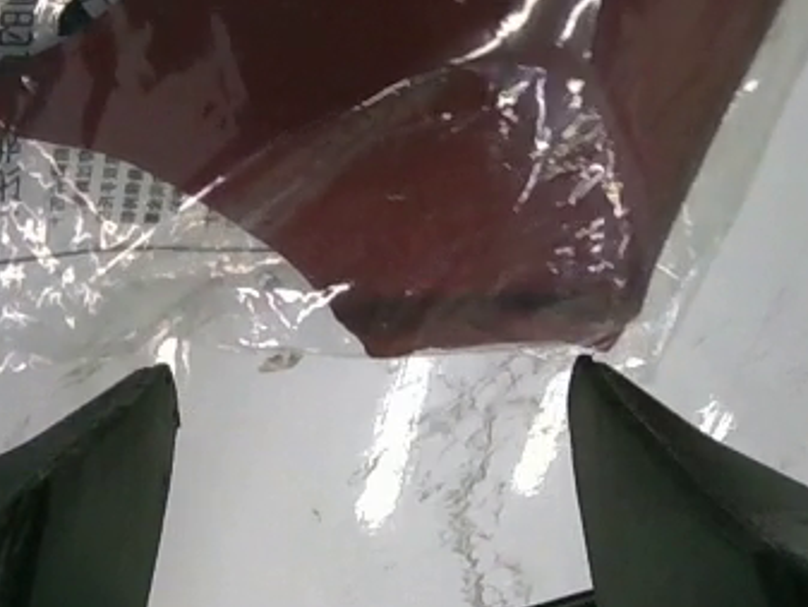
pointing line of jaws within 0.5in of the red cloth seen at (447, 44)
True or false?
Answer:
false
